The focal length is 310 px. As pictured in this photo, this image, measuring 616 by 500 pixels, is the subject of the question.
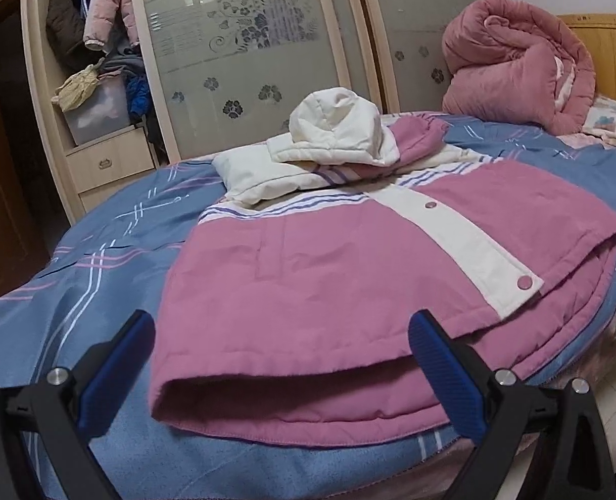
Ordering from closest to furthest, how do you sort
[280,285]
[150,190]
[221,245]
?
[280,285], [221,245], [150,190]

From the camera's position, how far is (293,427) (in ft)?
0.591

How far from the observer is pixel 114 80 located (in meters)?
1.005

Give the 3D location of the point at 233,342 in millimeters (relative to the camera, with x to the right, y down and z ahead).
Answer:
(-45, 58, 184)

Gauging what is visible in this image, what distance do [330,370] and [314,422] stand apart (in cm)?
4.5

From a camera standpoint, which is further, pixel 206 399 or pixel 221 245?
pixel 221 245

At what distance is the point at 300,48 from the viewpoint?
1.091 metres

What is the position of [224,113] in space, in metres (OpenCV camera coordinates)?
(-0.335, -0.556, 1.149)

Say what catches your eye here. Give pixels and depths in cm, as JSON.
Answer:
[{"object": "large pink jacket", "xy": [331, 286], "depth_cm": 24.3}, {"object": "blue striped cover", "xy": [78, 286], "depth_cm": 31.4}, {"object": "rolled pink quilt", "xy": [518, 59], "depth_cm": 74.0}]

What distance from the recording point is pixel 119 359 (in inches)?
3.04

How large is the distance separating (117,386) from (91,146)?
146.1 centimetres

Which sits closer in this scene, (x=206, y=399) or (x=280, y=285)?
(x=206, y=399)

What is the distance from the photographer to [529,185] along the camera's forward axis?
0.357 m

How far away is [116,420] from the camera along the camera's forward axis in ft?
0.573

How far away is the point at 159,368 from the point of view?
6.39 inches

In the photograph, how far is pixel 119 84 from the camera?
1.018 m

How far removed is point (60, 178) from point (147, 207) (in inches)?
36.26

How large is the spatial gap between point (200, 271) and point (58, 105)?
1438mm
